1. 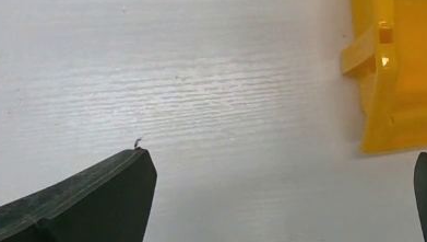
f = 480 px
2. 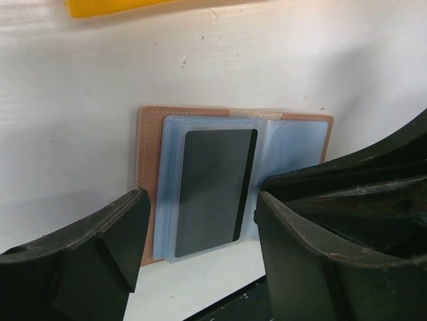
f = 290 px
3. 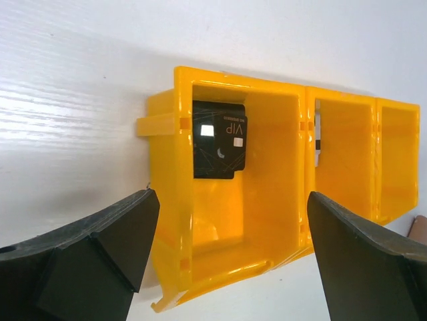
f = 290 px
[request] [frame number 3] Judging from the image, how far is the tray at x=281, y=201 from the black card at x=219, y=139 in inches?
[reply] 3.2 in
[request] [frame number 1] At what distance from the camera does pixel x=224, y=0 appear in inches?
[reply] 11.4 in
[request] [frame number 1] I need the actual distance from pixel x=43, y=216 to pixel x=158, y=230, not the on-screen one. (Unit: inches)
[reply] 7.4 in
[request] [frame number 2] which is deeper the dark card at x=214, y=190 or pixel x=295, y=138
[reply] pixel x=295, y=138
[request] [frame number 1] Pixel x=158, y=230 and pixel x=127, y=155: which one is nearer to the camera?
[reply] pixel x=127, y=155
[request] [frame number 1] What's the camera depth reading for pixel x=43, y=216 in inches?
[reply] 3.8 in
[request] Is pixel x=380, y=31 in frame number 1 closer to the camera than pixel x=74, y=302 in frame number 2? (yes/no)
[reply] no
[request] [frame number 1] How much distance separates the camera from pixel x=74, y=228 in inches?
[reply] 4.1 in
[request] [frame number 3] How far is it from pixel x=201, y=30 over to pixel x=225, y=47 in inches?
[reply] 1.2 in
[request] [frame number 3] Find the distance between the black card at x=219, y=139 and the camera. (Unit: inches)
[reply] 10.8 in
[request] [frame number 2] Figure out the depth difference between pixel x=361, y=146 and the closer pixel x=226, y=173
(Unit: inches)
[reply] 3.4 in
